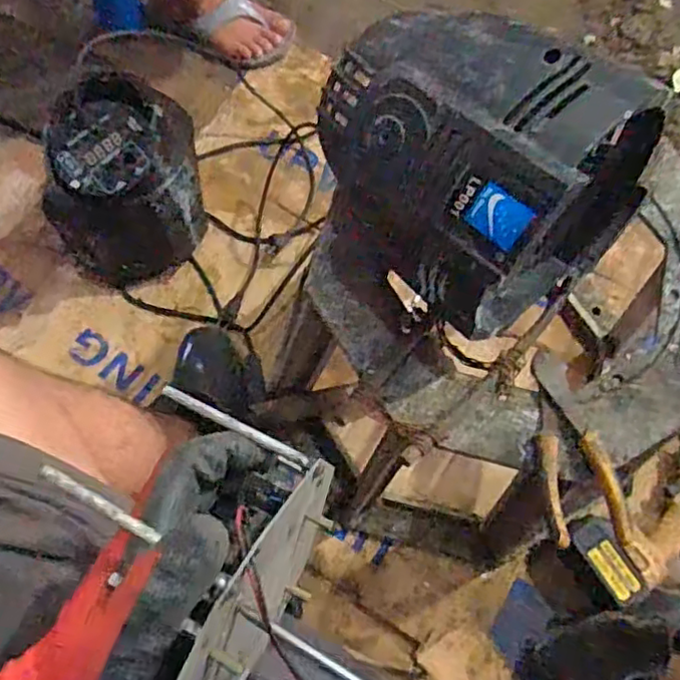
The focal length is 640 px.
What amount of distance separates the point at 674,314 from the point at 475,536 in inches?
15.53

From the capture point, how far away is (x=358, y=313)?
23.27 inches

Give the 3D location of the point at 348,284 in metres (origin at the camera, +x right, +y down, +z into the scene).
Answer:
(0.006, -0.051, 0.602)

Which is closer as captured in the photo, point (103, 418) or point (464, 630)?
point (103, 418)

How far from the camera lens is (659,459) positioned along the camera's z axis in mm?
871

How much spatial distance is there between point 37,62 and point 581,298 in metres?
0.951

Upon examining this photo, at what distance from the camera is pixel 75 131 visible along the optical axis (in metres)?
0.750

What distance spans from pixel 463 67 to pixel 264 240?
57.0 cm

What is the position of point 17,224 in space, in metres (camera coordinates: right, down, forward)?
(-0.502, -0.178, 0.980)

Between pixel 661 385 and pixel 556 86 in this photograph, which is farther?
pixel 661 385

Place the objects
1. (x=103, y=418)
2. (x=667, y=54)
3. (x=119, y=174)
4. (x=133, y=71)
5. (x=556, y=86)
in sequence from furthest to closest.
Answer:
(x=667, y=54) > (x=133, y=71) > (x=119, y=174) > (x=103, y=418) > (x=556, y=86)

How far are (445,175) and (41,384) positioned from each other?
0.346 m

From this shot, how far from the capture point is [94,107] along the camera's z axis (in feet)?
2.460

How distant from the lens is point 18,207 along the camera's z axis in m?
0.992

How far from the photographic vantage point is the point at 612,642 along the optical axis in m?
0.762

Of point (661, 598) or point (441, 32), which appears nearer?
point (441, 32)

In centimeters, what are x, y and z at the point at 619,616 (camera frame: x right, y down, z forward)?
(33.2, 33.2, 76.5)

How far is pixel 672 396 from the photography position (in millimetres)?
571

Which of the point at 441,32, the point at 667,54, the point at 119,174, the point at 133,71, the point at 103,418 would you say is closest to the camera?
the point at 441,32

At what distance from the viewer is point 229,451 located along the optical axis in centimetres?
30.7

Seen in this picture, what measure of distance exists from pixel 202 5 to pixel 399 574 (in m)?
0.935

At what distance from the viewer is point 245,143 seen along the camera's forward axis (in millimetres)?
1067

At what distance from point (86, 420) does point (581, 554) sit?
2.036 ft
